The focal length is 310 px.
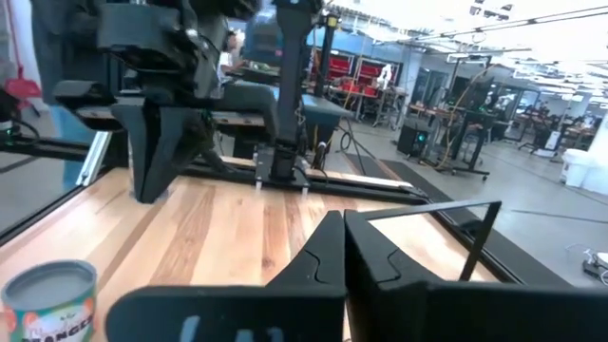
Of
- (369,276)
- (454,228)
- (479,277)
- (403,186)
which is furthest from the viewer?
(403,186)

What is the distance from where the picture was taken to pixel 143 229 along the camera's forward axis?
481 mm

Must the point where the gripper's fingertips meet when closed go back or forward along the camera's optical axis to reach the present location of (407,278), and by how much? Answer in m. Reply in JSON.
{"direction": "back", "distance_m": 0.048}

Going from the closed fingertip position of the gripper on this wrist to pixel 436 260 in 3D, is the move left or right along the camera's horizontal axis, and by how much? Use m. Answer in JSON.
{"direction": "right", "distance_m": 0.226}

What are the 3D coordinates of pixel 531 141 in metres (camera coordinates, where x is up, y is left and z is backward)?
(0.578, -4.053, -5.484)

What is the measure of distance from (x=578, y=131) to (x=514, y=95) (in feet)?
3.949

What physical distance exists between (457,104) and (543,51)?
151.6 cm

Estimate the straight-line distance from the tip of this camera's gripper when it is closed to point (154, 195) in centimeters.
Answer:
20.1

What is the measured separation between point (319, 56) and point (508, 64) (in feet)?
16.489

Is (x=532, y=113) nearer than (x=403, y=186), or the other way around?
(x=403, y=186)

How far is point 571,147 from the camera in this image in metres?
5.272

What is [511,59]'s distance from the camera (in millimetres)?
5121

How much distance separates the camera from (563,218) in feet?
13.349

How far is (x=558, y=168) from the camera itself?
17.758 feet

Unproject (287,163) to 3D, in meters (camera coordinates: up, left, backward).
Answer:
(0.022, 0.044, -0.735)

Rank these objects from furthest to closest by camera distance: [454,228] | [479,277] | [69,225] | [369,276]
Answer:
[454,228] → [479,277] → [69,225] → [369,276]

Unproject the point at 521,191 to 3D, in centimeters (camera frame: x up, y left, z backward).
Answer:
(-29.1, -345.7, -490.8)

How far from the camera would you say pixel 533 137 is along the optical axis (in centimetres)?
544.6

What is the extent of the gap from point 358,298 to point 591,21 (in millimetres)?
6642

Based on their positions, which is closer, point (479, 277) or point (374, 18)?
point (479, 277)

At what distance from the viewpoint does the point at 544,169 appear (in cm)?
545.0

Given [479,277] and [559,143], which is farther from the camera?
[559,143]

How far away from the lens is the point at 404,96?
5.401m

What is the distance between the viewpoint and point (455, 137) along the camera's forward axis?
5.298 m

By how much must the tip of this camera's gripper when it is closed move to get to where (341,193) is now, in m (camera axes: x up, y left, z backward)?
(-0.032, -0.080, -0.671)

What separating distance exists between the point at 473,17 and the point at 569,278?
417.9 centimetres

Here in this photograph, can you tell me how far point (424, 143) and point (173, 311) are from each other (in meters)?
5.720
